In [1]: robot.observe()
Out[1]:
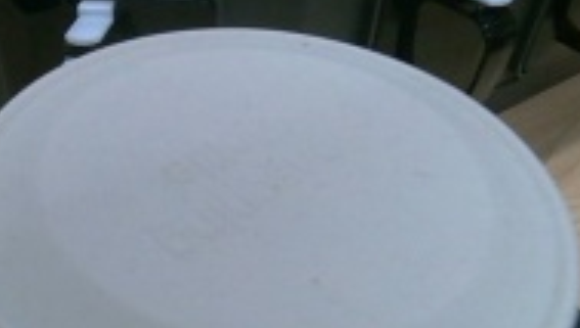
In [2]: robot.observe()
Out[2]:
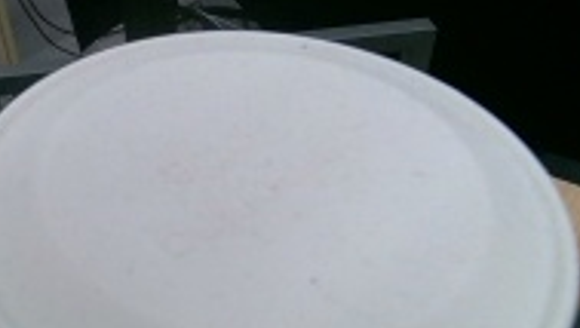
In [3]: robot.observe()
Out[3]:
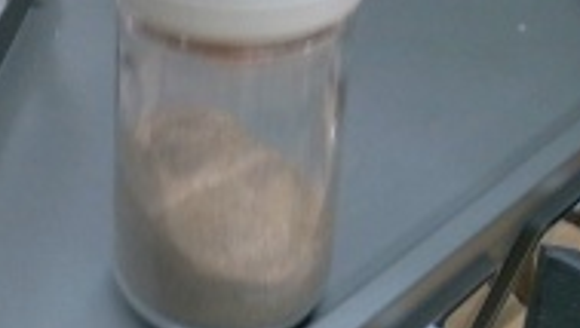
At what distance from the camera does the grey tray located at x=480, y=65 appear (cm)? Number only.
31.8

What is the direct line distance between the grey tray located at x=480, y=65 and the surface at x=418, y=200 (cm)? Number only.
9.6

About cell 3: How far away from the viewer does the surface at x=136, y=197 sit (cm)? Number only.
16.7

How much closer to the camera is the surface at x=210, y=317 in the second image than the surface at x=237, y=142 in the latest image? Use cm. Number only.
10.4

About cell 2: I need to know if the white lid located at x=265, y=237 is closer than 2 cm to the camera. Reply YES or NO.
NO

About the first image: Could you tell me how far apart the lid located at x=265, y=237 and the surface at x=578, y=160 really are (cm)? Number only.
33.3

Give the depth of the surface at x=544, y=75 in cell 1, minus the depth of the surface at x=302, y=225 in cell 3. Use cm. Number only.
22.7

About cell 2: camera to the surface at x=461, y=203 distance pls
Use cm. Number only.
6.6

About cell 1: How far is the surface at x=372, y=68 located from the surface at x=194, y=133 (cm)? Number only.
2.5

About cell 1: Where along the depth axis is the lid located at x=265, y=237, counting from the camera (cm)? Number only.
6.3

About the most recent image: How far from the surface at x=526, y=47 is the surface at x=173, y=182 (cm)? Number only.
22.3

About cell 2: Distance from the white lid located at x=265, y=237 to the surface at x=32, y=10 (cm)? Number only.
208.9

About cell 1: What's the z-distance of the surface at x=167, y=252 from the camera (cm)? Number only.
5.9

